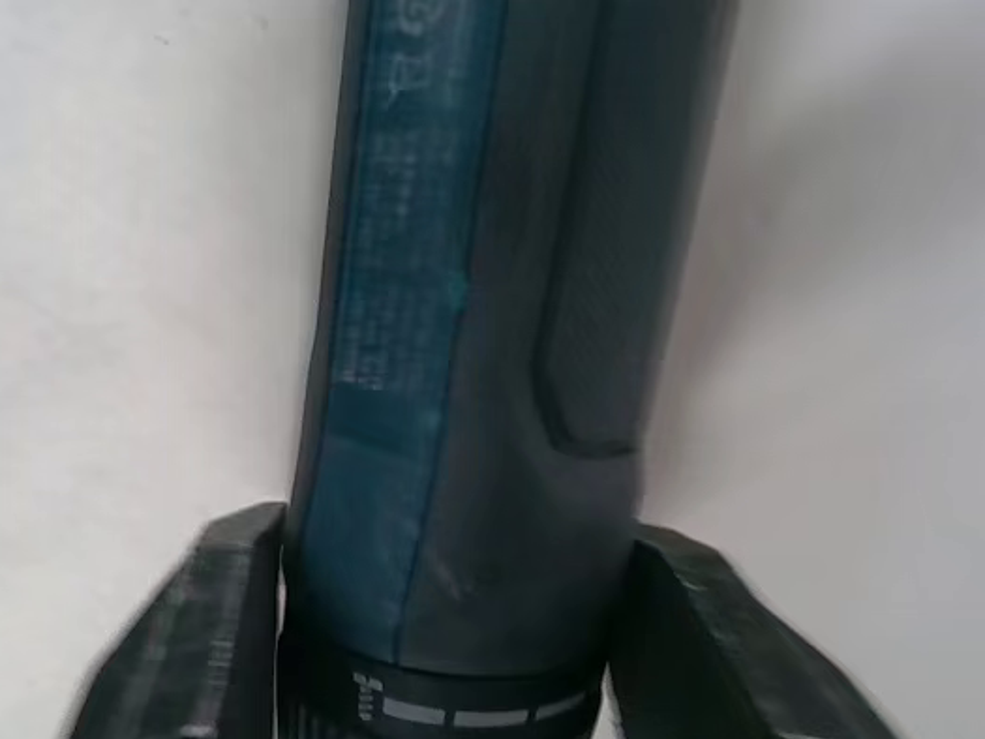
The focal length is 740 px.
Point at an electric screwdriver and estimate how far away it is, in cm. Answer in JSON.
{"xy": [520, 141], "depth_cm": 6.0}
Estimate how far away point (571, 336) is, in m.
0.066
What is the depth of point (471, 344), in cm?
6.4
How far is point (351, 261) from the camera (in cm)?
6.7
